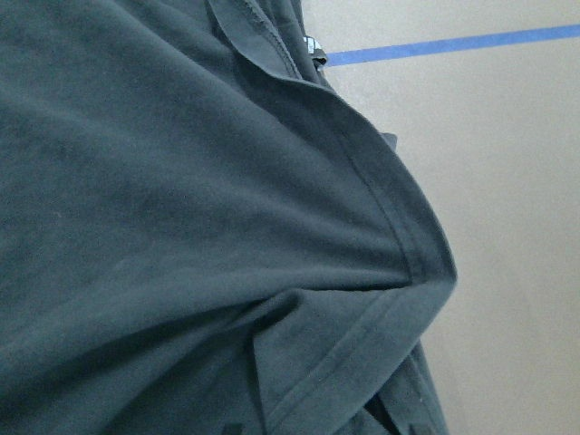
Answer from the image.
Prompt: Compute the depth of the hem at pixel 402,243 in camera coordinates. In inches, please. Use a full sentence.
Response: The range from the camera to the hem at pixel 402,243 is 8 inches.

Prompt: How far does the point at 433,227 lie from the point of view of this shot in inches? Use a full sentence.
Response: Relative to the camera, the point at 433,227 sits at a depth of 8 inches.

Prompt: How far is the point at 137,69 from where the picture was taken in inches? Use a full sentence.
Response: Along the camera's viewing axis, the point at 137,69 is 9 inches out.

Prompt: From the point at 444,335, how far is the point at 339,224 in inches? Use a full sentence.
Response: Taking depth into account, the point at 444,335 and the point at 339,224 are 3 inches apart.

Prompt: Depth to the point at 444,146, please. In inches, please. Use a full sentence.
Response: From the viewpoint of this photo, the point at 444,146 is 10 inches away.

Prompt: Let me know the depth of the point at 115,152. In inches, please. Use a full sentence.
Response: The camera sees the point at 115,152 at a depth of 9 inches.

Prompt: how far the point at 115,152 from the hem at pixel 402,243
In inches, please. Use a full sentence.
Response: distance from the point at 115,152 to the hem at pixel 402,243 is roughly 6 inches

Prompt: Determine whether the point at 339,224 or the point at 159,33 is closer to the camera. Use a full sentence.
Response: From the camera's viewpoint, the closer of the point at 339,224 and the point at 159,33 is the point at 339,224.

